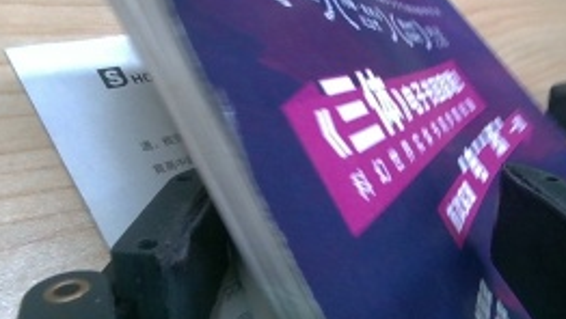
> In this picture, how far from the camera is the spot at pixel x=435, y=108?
Around 5.9 inches
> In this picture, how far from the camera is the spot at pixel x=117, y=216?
Around 4.2 inches
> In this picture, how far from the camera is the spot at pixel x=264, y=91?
Around 3.4 inches
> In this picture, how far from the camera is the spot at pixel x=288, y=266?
Around 2.8 inches
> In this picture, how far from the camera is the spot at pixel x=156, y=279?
Around 2.5 inches
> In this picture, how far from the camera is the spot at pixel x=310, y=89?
Around 3.7 inches
